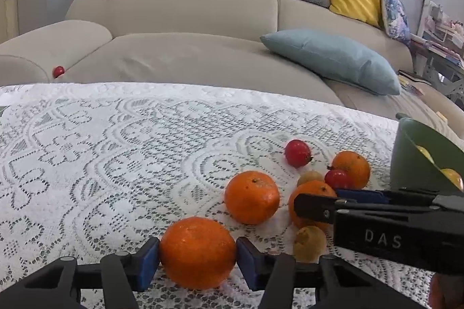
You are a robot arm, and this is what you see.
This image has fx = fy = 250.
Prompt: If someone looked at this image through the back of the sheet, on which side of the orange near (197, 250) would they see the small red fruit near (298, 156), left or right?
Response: left

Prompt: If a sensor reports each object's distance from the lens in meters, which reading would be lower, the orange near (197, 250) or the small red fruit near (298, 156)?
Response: the orange

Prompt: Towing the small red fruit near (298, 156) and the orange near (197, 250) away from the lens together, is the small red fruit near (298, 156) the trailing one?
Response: no

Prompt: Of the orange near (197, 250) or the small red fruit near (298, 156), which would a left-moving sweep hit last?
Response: the orange

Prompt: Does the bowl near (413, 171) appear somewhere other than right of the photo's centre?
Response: no

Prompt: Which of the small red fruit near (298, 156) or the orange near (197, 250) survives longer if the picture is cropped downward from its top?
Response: the orange

